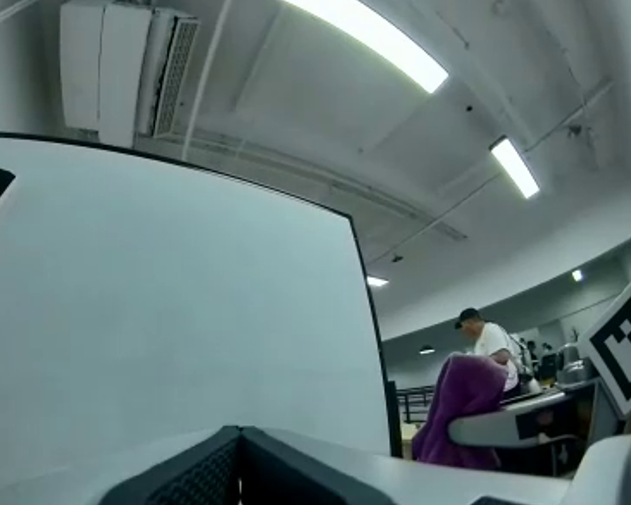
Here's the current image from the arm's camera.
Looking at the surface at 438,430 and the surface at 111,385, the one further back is the surface at 111,385.
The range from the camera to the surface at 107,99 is 122.8 cm.
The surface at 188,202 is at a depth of 57.0 cm.
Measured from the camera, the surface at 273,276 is 61.2 cm away.
